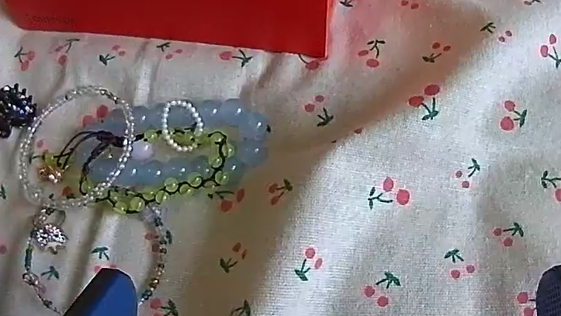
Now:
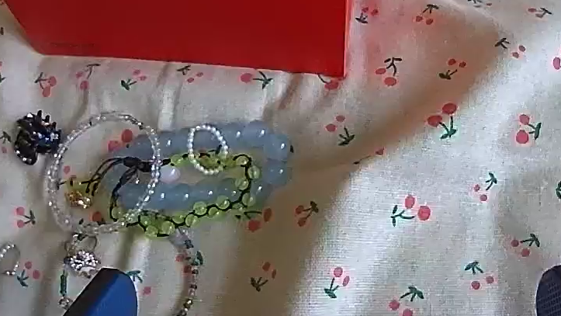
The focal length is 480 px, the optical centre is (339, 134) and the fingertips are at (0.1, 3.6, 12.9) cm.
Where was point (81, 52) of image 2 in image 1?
[62, 26]
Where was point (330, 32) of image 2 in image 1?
[312, 9]
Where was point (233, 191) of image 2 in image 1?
[206, 168]
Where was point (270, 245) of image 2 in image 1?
[241, 226]
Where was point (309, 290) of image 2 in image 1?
[279, 271]
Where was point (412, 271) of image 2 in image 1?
[389, 256]
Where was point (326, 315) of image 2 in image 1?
[296, 299]
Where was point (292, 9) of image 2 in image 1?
out of view
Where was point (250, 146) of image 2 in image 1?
[226, 124]
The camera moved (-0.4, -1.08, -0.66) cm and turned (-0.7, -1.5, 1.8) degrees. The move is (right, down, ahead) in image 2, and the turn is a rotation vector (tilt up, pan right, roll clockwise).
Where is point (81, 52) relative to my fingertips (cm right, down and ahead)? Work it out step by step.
Same point in image 1: (62, 26)
Lens distortion: too large to triangulate
Estimated depth ≈ 22.3 cm
Right of the camera ≈ -13.5 cm
Down from the camera ≈ -4.3 cm
From the fingertips = (right, down, depth) - fingertips = (-13.5, -4.3, 22.3) - (0.1, 3.6, 12.9) = (-13.6, -7.9, 9.4) cm
Would closing now pinch that exact spot? no
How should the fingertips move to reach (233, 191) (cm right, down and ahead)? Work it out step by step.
Same point in image 1: (206, 168)
Lens distortion: small
Without the rotation = (206, 168) rotated by (0.7, 1.5, -1.8) degrees = (221, 166)
Parallax in y = 166 - 191 = -25 px
Pixels from centre = 166 - 134 = 32 px
Depth = (focal length * move down - pixels from centre * move ahead) / parallax = (480 * (-1.08) - 32 * (-0.66)) / (-25) = (-518.4 - (-21.12)) / (-25) = -497.28 / (-25) = 19.9 cm
Right of the camera = (x - centre x) * depth / focal length = (233 - 339) * 19.9 / 480 = -4.4 cm
Down from the camera = (y - centre y) * depth / focal length = (191 - 134) * 19.9 / 480 = 2.4 cm
From the fingertips = (right, down, depth) - fingertips = (-4.4, 2.4, 19.9) - (0.1, 3.6, 12.9) = (-4.5, -1.2, 7.0) cm
Would closing now pinch that exact spot? no
